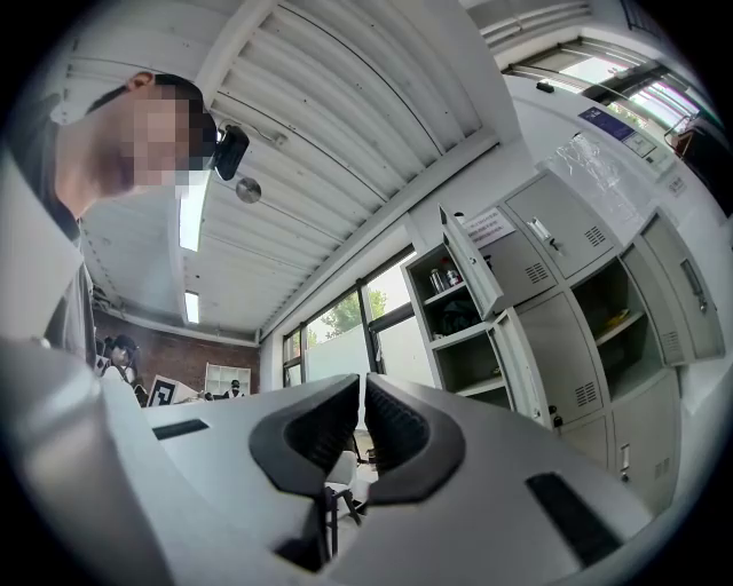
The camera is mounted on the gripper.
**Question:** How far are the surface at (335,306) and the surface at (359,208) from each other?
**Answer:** 1.55 m

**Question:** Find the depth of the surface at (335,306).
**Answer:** 2.73 m

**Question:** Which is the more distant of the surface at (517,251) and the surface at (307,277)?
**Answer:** the surface at (307,277)

